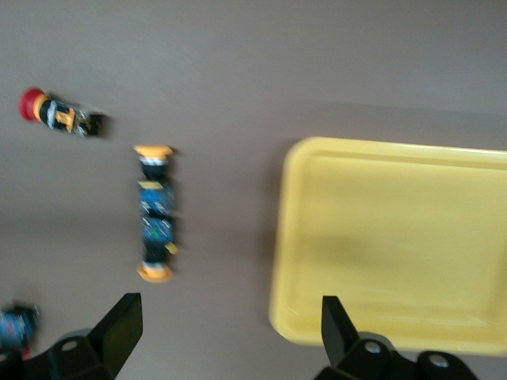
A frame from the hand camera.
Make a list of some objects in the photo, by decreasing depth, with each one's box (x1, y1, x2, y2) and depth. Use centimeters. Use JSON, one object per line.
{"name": "blue black toy figure", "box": [0, 303, 40, 358], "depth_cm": 40.1}
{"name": "yellow plastic tray", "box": [270, 138, 507, 355], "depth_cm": 38.5}
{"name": "blue black toy figure", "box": [135, 146, 177, 283], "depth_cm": 35.2}
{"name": "toy with red cap", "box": [18, 87, 102, 137], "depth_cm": 33.4}

